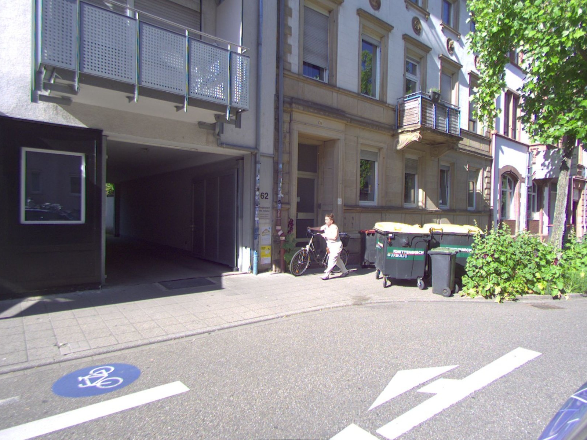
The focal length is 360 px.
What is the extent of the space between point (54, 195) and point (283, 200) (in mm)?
4833

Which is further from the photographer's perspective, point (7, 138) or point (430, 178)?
point (430, 178)

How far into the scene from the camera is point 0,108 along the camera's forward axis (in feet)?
18.5

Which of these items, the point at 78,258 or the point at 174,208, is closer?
the point at 78,258

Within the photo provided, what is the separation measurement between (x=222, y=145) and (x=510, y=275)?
647 cm

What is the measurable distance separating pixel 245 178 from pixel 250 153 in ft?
2.03

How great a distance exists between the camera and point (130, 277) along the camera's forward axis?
25.0 ft

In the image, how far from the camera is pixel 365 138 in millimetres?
10998

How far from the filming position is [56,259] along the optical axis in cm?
617

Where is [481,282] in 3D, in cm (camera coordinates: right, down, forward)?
(389, 124, 759)

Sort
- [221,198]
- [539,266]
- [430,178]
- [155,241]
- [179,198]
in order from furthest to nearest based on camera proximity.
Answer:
[155,241], [430,178], [179,198], [221,198], [539,266]

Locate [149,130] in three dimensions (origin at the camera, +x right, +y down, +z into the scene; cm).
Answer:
(-281, -168, 707)

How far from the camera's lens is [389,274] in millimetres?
7936

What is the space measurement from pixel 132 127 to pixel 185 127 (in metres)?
1.05

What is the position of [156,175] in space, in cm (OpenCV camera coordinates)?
(-543, -172, 1433)

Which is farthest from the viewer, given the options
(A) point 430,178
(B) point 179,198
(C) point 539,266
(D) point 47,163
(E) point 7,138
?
(A) point 430,178

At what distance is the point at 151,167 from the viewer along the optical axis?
1444 centimetres

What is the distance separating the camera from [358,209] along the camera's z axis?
10.9m

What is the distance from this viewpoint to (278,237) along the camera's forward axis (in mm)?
9033

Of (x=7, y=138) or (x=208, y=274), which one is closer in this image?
(x=7, y=138)

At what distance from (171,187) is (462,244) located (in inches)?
381

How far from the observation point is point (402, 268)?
783cm

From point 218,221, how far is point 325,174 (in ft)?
11.1
